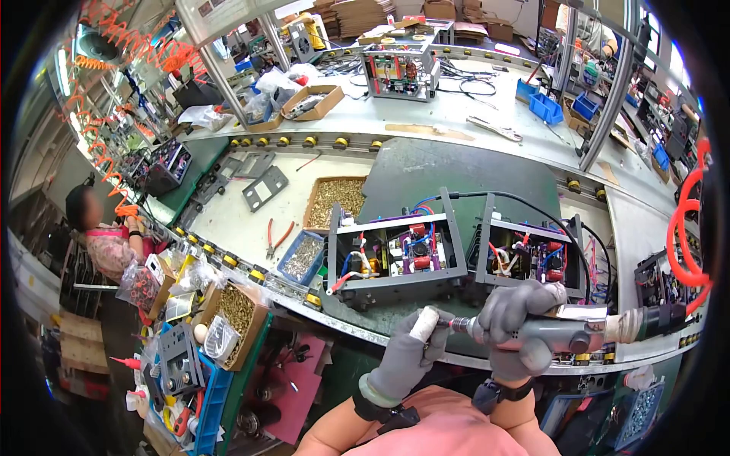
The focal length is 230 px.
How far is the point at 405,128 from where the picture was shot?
777 mm

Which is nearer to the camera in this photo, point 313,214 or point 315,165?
point 313,214

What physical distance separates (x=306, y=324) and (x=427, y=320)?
24.59 inches

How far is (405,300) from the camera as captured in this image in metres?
0.463

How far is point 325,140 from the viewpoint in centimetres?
88.2

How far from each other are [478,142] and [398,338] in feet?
2.163

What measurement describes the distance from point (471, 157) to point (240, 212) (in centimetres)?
87.3

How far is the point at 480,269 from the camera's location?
0.333m

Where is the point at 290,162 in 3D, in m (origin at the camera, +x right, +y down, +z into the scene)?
(-0.299, -0.252, 0.925)

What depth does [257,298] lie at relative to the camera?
544 millimetres

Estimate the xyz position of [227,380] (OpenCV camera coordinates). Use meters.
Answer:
(-0.355, 0.416, 0.430)

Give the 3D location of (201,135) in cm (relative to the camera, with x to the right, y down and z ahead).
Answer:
(-109.0, -59.2, 122.1)

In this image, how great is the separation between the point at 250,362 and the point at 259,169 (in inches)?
31.01

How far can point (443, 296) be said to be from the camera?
1.481ft

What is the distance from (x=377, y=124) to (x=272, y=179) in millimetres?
473

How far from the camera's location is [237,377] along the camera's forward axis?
0.445 m

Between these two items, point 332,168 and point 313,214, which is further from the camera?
point 332,168

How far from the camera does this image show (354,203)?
72.3 centimetres

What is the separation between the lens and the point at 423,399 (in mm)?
374

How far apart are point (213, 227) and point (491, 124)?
3.869ft
